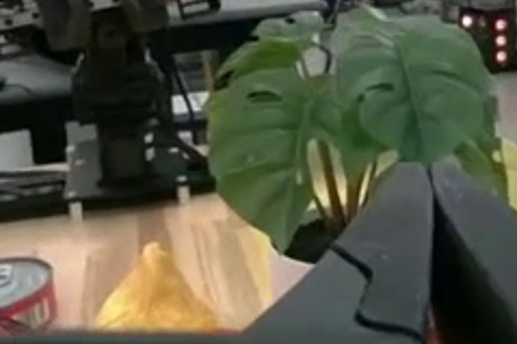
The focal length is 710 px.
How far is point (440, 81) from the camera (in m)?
0.365
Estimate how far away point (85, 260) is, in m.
0.612
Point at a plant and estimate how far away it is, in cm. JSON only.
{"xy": [362, 100], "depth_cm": 34.6}
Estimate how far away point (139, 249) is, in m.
0.632
